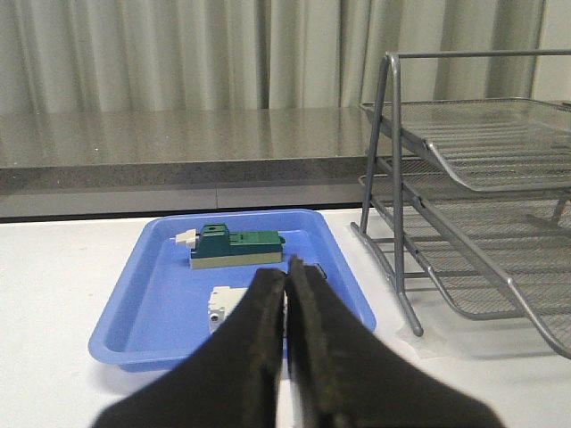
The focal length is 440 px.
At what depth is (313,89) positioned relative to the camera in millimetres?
1289

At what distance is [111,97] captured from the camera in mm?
1266

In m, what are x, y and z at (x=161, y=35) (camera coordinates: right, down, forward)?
(-0.343, -0.438, 1.213)

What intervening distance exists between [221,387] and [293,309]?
44mm

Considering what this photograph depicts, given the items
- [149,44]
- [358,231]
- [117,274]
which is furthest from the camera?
[149,44]

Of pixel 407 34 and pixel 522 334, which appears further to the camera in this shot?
pixel 407 34

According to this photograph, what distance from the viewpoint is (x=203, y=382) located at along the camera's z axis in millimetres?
67

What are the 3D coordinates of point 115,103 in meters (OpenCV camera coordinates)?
(-0.496, -0.263, 1.277)

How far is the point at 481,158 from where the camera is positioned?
1.548 feet

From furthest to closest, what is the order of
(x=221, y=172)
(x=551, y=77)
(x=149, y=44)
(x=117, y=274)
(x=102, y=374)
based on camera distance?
(x=551, y=77)
(x=149, y=44)
(x=221, y=172)
(x=117, y=274)
(x=102, y=374)

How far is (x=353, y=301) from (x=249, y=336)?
1.251ft

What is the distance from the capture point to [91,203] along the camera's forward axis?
74.2cm

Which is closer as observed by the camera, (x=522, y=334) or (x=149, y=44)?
(x=522, y=334)

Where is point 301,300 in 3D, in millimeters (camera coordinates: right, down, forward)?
(3, 24, 99)

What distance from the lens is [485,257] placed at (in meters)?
0.31

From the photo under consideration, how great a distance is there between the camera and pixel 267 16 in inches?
48.05

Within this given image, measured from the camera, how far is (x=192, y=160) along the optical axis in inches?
29.00

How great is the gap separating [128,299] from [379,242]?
1.104ft

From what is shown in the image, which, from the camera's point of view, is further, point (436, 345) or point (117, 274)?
point (117, 274)

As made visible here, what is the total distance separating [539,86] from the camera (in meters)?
1.33

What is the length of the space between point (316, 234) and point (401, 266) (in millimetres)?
170

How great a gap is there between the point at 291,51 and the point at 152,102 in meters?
0.43

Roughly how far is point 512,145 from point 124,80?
108.9cm
